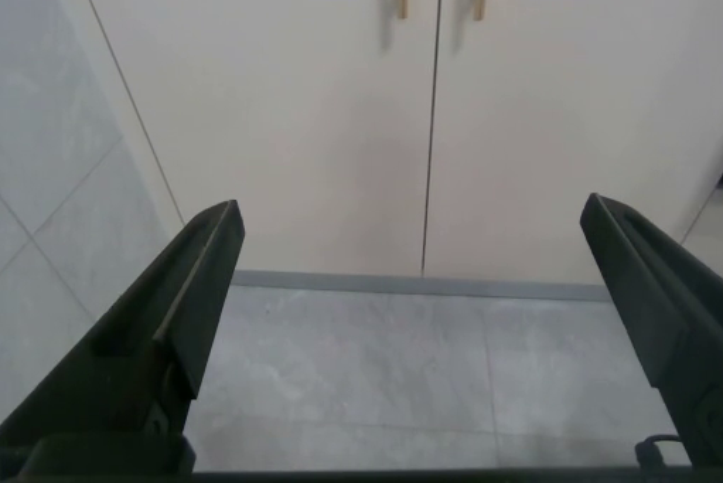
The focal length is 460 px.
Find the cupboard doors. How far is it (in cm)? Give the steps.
Pixel: (423, 129)
Opposite edges: (145, 124), (429, 124)
Size in pixels = 429 − 145 = 284 px
Physical size ≈ 37.7 cm
Distance from the camera = focal length × physical size / size in pixels = 460 × 37.7 / 284 = 61.1 cm
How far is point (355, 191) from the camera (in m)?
0.68
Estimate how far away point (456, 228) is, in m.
0.72
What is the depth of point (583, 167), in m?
0.62
